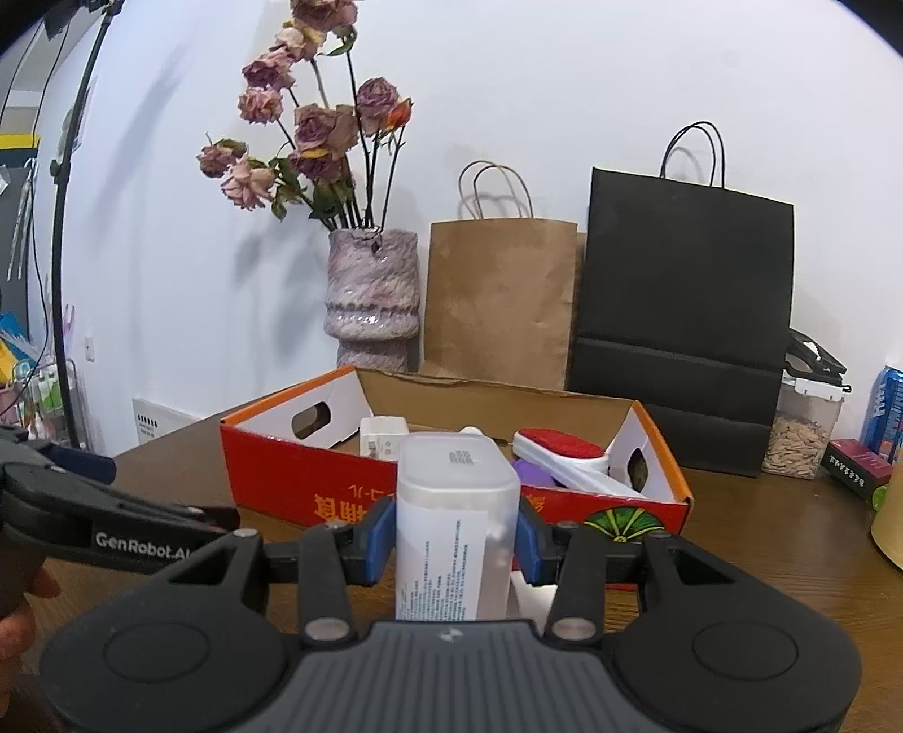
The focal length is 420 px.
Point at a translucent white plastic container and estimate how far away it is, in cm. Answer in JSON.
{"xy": [455, 508], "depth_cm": 11.3}
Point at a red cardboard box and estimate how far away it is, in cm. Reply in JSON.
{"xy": [316, 485], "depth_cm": 27.0}
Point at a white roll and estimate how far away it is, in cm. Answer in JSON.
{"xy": [531, 598], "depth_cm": 17.8}
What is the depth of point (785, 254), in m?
0.331
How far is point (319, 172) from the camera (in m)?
0.425
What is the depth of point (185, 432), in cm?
43.4
